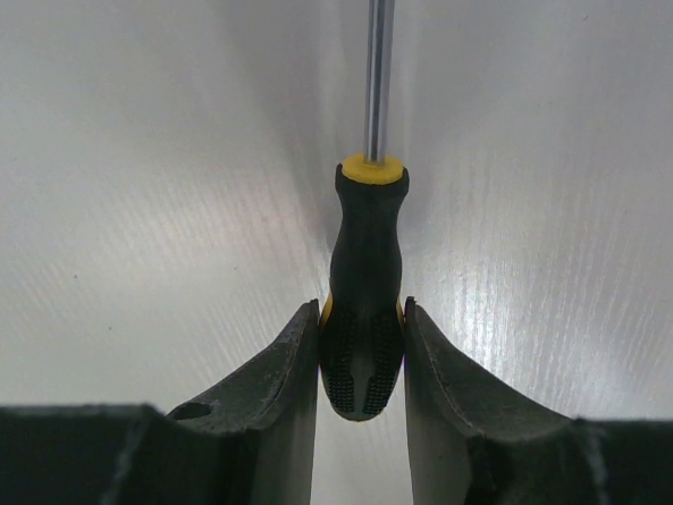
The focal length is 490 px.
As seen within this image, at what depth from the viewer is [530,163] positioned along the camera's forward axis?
13.7 cm

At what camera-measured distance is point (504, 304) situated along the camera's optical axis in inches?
6.79

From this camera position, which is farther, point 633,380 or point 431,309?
point 633,380

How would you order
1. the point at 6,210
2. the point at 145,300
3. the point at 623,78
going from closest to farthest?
1. the point at 623,78
2. the point at 6,210
3. the point at 145,300

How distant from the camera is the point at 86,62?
127 millimetres

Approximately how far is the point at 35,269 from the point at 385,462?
0.175 m

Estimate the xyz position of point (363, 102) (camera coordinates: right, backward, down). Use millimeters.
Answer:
(7, -129, -39)

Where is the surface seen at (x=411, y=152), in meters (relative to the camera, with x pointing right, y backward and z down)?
(0.021, -0.137, -0.028)

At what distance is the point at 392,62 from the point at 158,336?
0.132m

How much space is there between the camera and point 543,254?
157 mm

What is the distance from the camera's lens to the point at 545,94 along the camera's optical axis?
0.125m

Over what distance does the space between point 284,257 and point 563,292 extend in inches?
3.86

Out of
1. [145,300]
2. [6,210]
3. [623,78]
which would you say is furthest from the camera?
[145,300]

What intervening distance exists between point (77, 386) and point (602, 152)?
0.709 feet

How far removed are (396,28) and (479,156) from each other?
1.66 inches

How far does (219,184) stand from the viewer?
147mm

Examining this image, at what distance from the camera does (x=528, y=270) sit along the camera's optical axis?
162mm

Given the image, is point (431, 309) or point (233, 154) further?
point (431, 309)

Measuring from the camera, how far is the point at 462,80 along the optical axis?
0.124m

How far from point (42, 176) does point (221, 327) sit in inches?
2.99

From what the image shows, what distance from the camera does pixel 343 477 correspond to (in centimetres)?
25.2

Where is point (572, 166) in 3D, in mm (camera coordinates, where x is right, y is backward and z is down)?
(68, -137, -25)

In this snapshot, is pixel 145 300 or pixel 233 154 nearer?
pixel 233 154
